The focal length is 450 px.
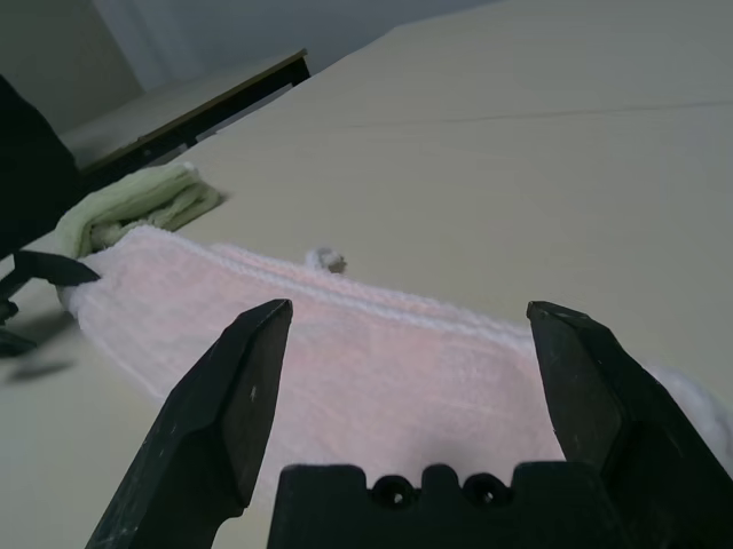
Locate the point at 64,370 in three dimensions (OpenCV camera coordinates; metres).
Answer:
(-0.222, 0.071, 0.337)

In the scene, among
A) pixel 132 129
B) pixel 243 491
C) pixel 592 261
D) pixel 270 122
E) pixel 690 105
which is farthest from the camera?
pixel 132 129

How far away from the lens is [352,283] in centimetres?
29.8

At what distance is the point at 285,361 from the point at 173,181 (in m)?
0.33

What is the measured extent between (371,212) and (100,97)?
247.4 centimetres

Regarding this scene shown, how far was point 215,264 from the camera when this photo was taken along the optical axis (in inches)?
14.20

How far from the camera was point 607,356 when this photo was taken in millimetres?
90

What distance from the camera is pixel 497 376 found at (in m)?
0.21

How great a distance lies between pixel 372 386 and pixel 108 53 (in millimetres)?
2720

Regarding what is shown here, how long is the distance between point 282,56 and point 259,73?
0.19 metres

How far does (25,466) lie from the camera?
0.26 m

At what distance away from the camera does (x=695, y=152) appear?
29.9 cm

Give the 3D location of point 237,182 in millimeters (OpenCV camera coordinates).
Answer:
(-153, -116, 565)

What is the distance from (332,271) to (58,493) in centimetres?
20.1

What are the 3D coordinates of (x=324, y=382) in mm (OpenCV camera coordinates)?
(-18, 55, 232)

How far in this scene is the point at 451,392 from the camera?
0.21 metres

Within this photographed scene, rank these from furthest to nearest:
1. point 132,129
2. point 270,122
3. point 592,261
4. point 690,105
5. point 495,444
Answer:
point 132,129
point 270,122
point 690,105
point 592,261
point 495,444

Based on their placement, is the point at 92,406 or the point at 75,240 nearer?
the point at 92,406

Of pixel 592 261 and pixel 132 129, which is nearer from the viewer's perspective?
pixel 592 261

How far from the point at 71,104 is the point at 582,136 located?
2511 millimetres

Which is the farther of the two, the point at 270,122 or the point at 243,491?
the point at 270,122

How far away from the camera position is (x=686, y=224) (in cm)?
24.7

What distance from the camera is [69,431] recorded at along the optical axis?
0.28 meters
